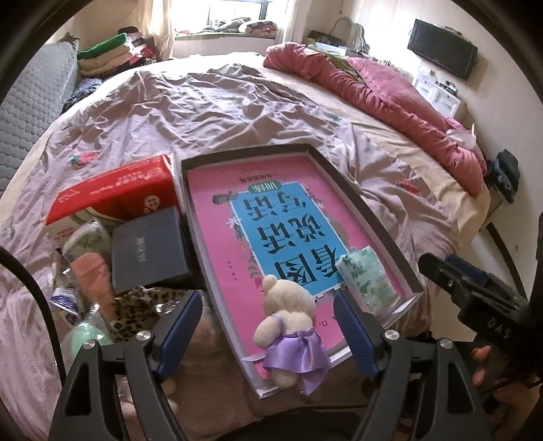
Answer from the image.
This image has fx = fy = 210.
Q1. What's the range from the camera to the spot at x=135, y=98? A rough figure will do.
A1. It's roughly 43 centimetres from the lens.

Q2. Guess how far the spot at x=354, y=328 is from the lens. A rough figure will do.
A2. Roughly 8 centimetres.

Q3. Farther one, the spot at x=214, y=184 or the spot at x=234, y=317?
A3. The spot at x=214, y=184 is the more distant one.

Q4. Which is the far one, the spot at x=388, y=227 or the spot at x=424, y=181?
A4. The spot at x=424, y=181 is deeper.

